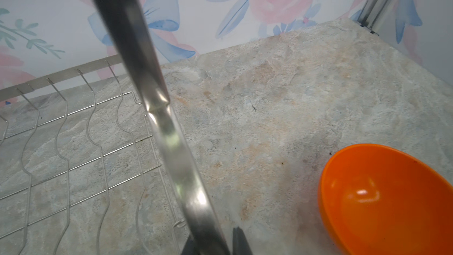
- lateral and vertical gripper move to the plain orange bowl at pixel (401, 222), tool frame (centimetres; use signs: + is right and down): +16.9, +5.4
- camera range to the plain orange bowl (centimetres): 16.9
